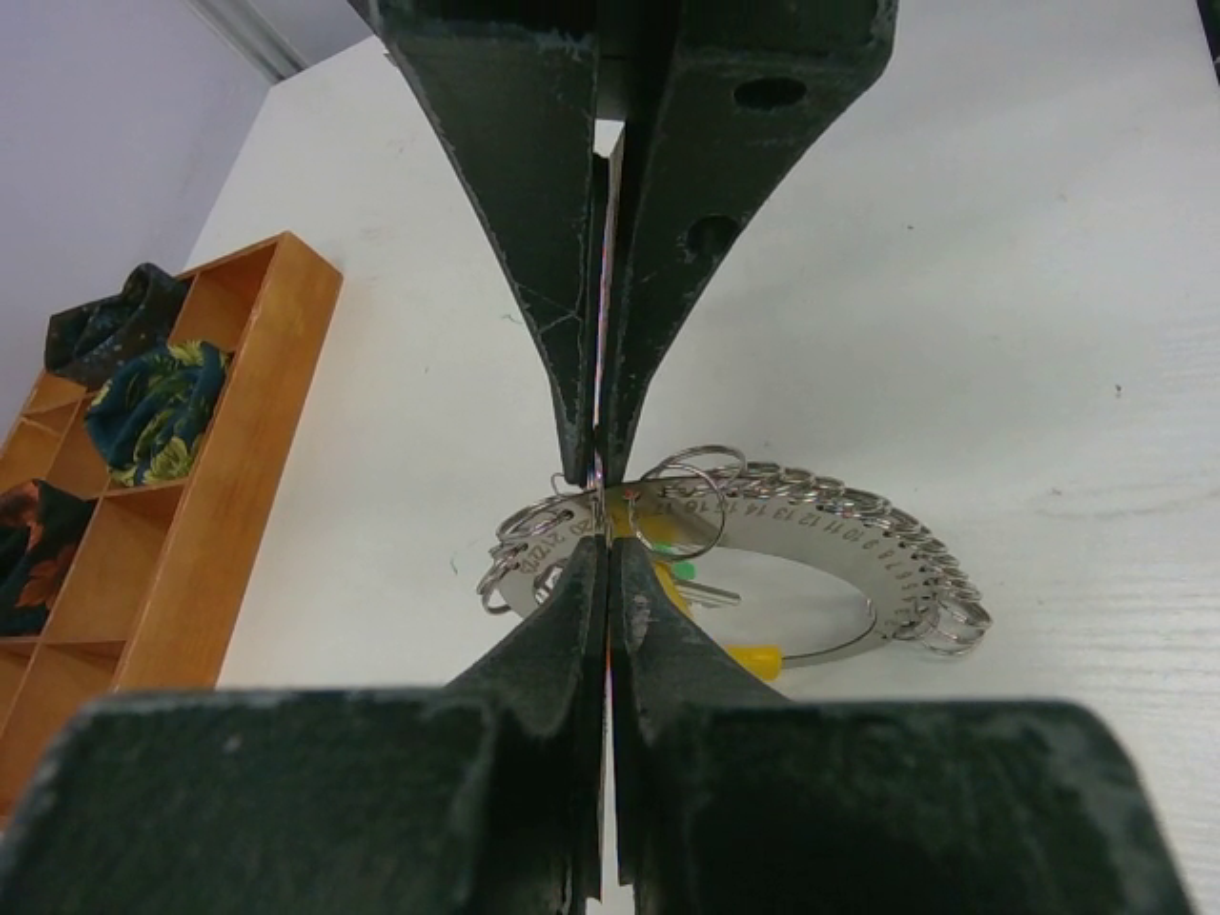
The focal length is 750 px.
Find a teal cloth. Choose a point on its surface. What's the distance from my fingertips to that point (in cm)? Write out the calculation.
Where the fingertips would meet: pixel (609, 552), depth: about 14.9 cm
Teal cloth: pixel (149, 414), depth: about 43.8 cm
Ahead = object depth - fingertip depth = 43.8 - 14.9 = 28.9 cm
Right of the fingertips: about -27.8 cm
Down from the fingertips: about -4.4 cm
Total distance = sqrt(ahead^2 + right^2 + down^2) = sqrt(28.9^2 + (-27.8)^2 + (-4.4)^2) = 40.3 cm
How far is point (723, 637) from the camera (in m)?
0.262
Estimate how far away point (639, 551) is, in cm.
13.3
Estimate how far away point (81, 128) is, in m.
0.595
